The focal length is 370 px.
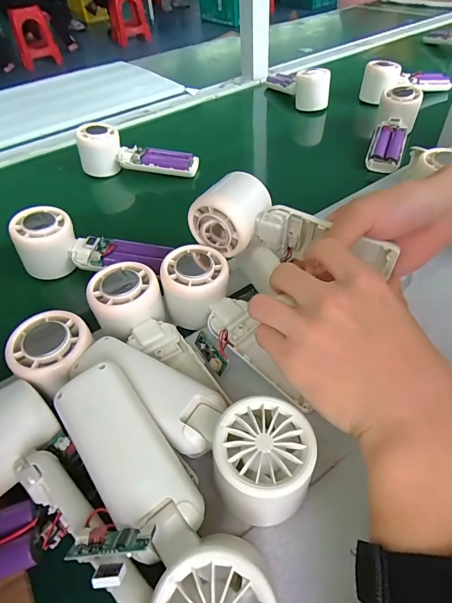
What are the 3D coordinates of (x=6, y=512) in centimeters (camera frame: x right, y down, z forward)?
(-13.0, 12.5, 22.2)

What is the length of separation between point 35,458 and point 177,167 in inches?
15.96

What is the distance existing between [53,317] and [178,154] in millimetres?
326

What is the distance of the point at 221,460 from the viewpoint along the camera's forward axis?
19.2cm

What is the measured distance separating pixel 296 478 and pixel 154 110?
677 millimetres

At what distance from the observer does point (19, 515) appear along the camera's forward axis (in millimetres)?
220

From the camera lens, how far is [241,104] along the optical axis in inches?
29.26

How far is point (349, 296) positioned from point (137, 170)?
41.3 cm

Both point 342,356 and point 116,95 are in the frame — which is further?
point 116,95

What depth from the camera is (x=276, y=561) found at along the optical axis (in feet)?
0.671

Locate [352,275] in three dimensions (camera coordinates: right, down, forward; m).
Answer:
(0.071, -0.015, 0.210)

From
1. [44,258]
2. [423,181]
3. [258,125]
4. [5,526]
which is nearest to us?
[5,526]

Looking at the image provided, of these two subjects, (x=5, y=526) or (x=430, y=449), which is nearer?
(x=430, y=449)

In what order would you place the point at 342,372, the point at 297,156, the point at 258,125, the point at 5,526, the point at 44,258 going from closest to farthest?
the point at 342,372 → the point at 5,526 → the point at 44,258 → the point at 297,156 → the point at 258,125

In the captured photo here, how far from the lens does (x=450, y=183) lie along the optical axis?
0.838ft

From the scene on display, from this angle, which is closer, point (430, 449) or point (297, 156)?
point (430, 449)

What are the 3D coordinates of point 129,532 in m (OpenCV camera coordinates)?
(-0.045, 0.109, 0.176)

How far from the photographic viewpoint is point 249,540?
211 mm

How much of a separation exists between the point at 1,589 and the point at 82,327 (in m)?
0.158

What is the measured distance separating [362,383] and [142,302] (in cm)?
17.7

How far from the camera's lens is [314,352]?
0.637ft

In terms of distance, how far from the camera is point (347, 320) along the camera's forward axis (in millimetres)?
193

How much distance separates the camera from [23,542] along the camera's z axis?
0.210 metres
